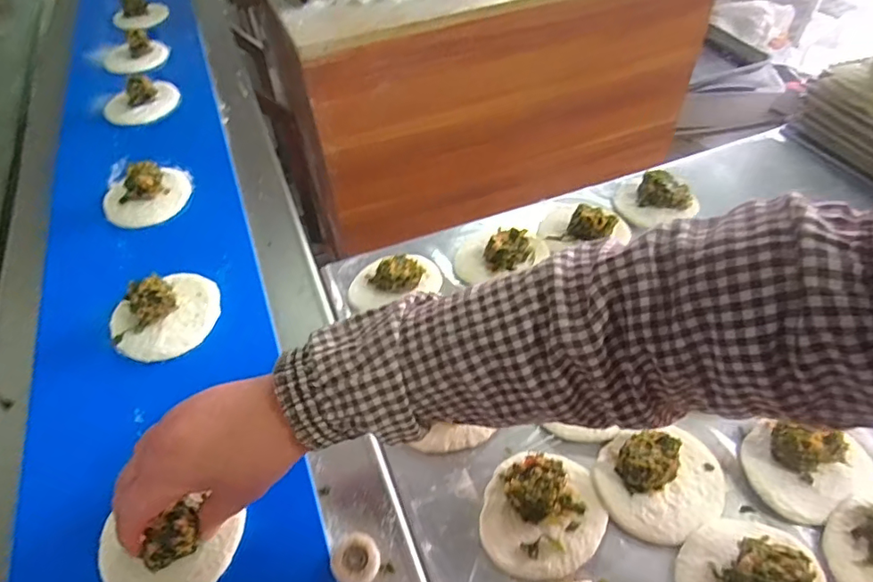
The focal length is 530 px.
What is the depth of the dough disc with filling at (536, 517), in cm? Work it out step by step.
Opposite edges: (478, 517), (608, 517)
Actual span ≈ 9.5 cm
Span in pixels = 608 - 478 = 130 px
Distance = focal length * actual span / span in pixels = 530 * 9.5 / 130 = 38.7 cm
